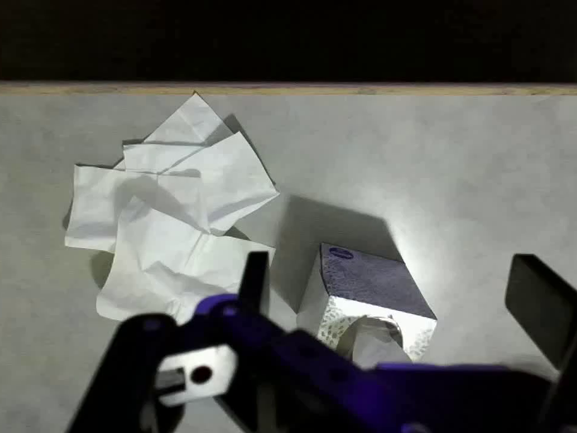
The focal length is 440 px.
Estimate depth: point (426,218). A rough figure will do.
54 centimetres

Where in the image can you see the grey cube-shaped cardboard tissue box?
(369,284)

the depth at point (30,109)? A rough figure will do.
50 centimetres

